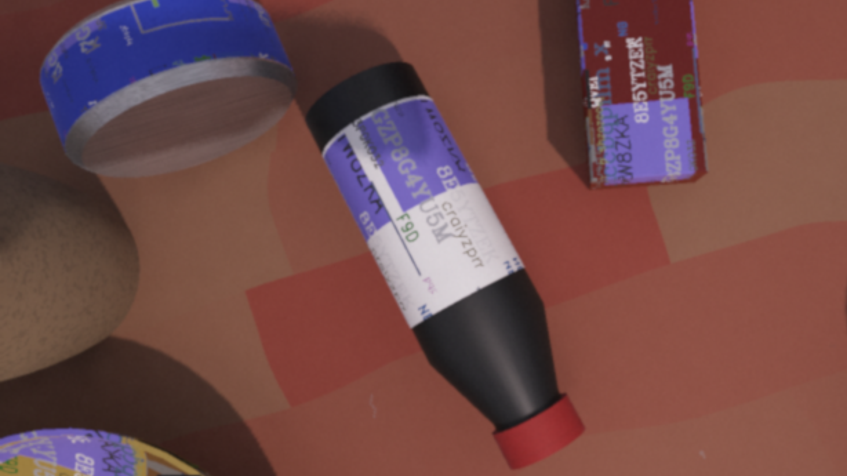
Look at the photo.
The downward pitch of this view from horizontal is 78 deg.
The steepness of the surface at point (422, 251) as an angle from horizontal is 8 deg.
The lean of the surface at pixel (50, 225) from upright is 2 deg.
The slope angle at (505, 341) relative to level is 27 deg.
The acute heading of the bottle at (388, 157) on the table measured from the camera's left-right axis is 62 deg.
